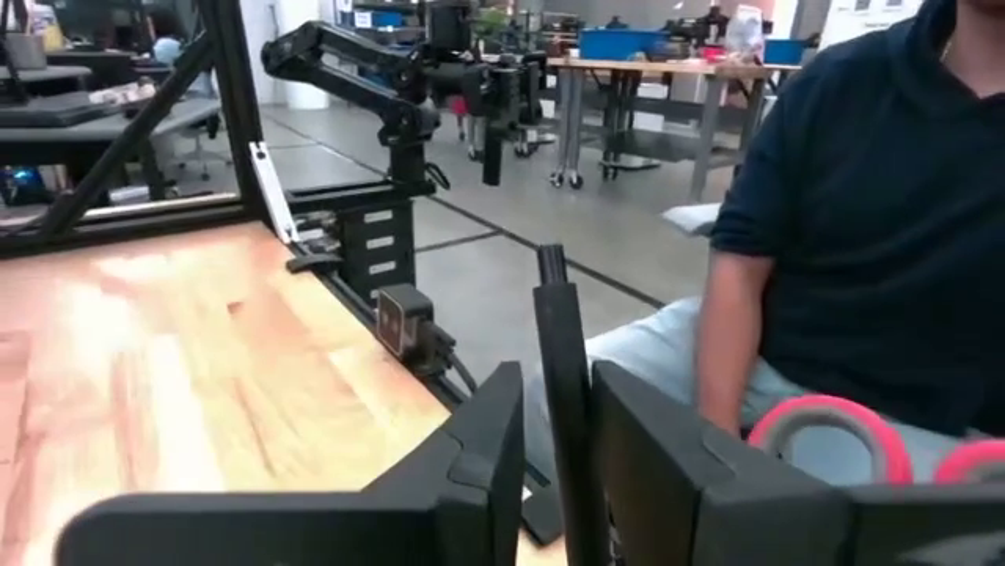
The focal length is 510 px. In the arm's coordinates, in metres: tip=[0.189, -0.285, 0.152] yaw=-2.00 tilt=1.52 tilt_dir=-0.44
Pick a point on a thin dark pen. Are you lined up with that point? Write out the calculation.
Thin dark pen: at (558, 362)
Spot straight below the gripper: (553, 376)
Offset right in the picture ≈ 0.000 m
Offset up in the picture ≈ -0.001 m
Picture right, in the arm's axes = (cos(yaw), sin(yaw)) = (cos(-2.00), sin(-2.00)) = (-0.416, -0.909)
Picture up, in the arm's axes = (-sin(yaw), cos(yaw)) = (0.909, -0.416)
Move = offset right × picture right + offset up × picture up = 0.000 × (-0.416, -0.909) + (-0.001) × (0.909, -0.416) = (-0.001, 0.000) m
Target = tip + move = (0.189, -0.285) + (-0.001, 0.000) = (0.188, -0.285) m
Length of the move = √((-0.001)² + 0.000²) = 0.001 m
Lined up (within 0.02 m)? 0.001 < 0.02, so yes
